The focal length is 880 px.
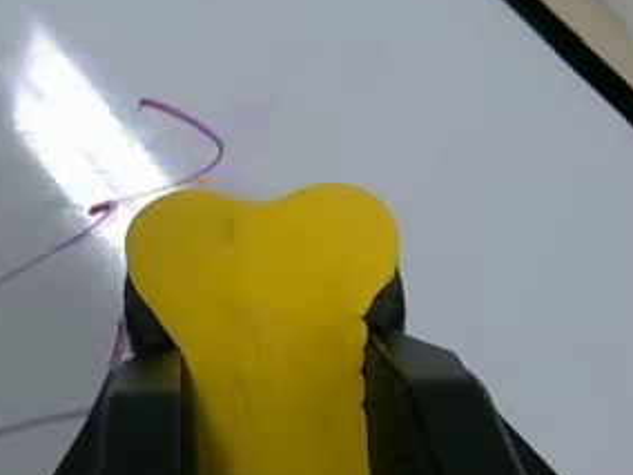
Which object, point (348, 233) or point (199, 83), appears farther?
point (199, 83)

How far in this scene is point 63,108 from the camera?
0.500 ft

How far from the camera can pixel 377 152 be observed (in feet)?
0.507

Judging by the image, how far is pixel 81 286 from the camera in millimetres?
145

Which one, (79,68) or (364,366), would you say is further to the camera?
(79,68)

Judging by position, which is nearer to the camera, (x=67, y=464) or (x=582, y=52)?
(x=67, y=464)

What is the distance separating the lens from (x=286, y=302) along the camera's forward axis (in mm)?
100

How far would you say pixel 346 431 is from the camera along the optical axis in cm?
9.2

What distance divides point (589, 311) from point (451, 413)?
79mm

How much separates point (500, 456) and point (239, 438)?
0.029 meters

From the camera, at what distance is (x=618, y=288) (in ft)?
0.496

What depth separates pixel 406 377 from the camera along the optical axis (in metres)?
0.083

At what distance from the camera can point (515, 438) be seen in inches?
3.08

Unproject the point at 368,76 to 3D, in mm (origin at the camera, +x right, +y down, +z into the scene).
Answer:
(9, -28, 158)

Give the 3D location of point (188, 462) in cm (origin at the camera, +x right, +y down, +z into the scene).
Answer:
(-1.1, 1.9, 7.4)

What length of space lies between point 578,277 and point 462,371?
72 millimetres

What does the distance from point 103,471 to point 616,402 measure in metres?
0.101

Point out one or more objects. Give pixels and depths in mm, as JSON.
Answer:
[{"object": "strokes", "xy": [41, 255], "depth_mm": 145}, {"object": "yellow eraser", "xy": [268, 333], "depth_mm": 97}]
